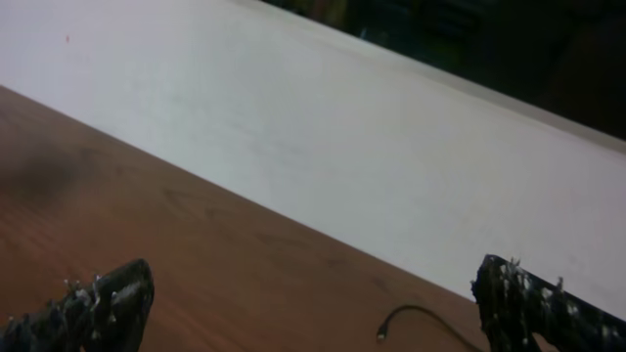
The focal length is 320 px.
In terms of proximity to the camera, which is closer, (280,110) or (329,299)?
(329,299)

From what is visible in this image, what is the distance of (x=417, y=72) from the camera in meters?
0.548

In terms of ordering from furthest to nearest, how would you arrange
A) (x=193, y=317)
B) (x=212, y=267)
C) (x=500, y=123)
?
(x=500, y=123) → (x=212, y=267) → (x=193, y=317)

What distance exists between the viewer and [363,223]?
647mm

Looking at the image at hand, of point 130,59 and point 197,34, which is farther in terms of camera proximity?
point 130,59

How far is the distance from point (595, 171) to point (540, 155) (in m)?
0.089

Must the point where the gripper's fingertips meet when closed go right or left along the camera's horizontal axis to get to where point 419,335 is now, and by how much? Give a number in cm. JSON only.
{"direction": "right", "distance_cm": 17.0}

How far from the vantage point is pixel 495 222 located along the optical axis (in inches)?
23.15

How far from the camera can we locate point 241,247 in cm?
53.2

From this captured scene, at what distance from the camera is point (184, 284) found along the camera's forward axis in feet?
1.381

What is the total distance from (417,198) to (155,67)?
591mm

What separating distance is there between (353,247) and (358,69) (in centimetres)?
35.3

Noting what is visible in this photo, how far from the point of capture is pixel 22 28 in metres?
0.699

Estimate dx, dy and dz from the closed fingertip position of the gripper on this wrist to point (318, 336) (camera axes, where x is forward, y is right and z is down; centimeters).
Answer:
(32.6, 1.1, 18.1)

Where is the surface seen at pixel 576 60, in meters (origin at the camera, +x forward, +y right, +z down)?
(0.593, 0.503, -0.216)

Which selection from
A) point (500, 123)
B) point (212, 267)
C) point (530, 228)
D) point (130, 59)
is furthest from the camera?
point (130, 59)

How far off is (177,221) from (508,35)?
0.700 metres

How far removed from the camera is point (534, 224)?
574mm

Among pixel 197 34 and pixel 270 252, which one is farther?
pixel 197 34

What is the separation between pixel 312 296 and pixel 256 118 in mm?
350

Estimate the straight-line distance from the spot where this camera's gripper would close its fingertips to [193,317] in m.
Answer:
0.347

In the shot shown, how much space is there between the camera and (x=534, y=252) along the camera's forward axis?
1.928ft

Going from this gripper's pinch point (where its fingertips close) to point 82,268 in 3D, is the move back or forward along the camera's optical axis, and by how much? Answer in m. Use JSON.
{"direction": "forward", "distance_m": 0.291}

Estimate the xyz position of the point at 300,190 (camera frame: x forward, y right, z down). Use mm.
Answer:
(656, -19, 32)

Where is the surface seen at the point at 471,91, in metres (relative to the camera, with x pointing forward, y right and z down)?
(0.539, 0.276, -0.142)

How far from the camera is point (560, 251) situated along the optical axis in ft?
1.891

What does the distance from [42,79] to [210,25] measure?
44.8 centimetres
